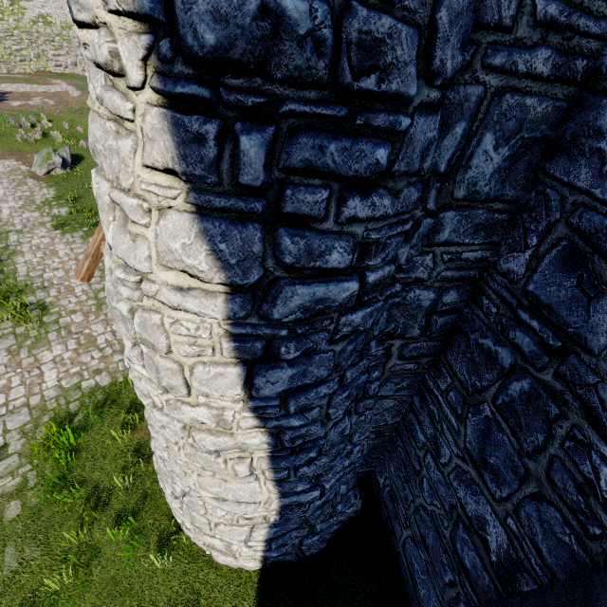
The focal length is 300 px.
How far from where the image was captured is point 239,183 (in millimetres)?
1785

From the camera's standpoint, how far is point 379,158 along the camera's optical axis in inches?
72.5

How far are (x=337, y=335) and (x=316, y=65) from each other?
1.99 m

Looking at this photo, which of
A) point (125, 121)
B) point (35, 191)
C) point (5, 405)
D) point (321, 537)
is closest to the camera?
point (125, 121)

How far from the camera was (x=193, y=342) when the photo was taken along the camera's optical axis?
7.98 ft

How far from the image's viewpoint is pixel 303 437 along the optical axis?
3430mm

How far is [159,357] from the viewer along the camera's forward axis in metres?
2.55

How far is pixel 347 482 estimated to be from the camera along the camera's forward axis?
493 centimetres

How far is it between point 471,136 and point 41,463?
863 centimetres

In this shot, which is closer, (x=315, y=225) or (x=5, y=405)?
(x=315, y=225)

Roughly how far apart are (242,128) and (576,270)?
2483mm

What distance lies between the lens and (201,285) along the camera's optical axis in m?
2.22

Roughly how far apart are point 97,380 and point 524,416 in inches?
338

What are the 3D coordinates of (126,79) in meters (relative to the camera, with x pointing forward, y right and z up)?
(1.59, -0.93, 1.18)

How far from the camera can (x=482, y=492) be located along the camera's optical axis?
10.6 feet

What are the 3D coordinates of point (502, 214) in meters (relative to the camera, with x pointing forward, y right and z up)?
(2.68, 1.76, 0.78)

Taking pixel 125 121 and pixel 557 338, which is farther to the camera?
pixel 557 338

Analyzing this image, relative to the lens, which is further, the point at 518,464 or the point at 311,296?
the point at 518,464

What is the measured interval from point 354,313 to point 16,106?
41938 mm

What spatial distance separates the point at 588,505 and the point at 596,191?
2229 mm

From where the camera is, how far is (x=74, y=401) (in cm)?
704

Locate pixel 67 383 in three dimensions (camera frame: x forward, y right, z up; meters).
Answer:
(7.38, -5.73, -1.95)

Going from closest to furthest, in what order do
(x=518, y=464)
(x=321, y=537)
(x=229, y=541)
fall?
(x=518, y=464) < (x=229, y=541) < (x=321, y=537)
